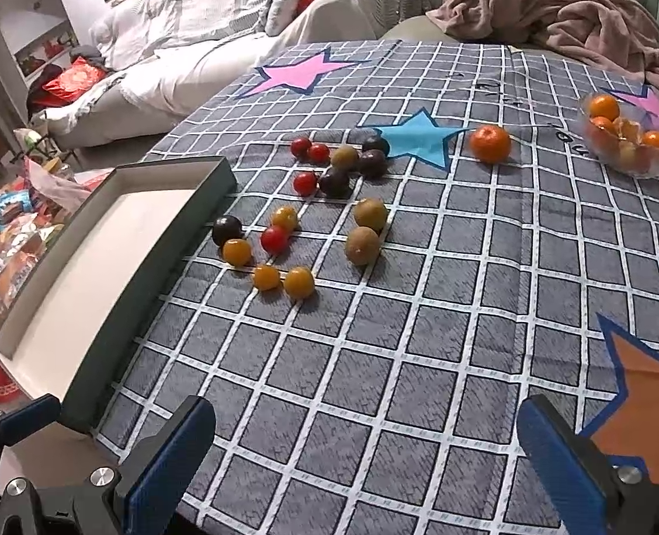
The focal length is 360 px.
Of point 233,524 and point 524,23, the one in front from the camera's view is point 233,524.
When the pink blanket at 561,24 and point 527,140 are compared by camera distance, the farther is the pink blanket at 561,24.
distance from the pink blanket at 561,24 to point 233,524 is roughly 44.2 in
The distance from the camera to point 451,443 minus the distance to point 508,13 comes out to -20.5 in.
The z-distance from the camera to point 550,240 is 9.3 in.
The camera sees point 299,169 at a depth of 14.1 in.
